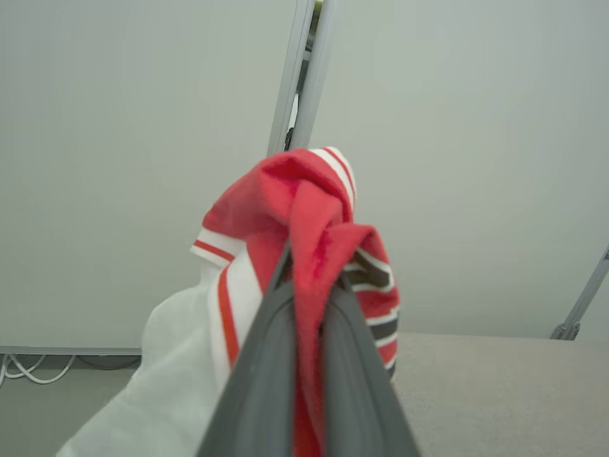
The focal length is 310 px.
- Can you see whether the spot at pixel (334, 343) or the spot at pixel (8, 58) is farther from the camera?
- The spot at pixel (8, 58).
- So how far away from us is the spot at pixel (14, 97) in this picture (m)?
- 0.468 meters.
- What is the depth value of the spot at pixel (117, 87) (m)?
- 0.499 meters.
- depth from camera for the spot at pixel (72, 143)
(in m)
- 0.512 meters.
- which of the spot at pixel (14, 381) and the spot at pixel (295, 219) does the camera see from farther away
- The spot at pixel (14, 381).
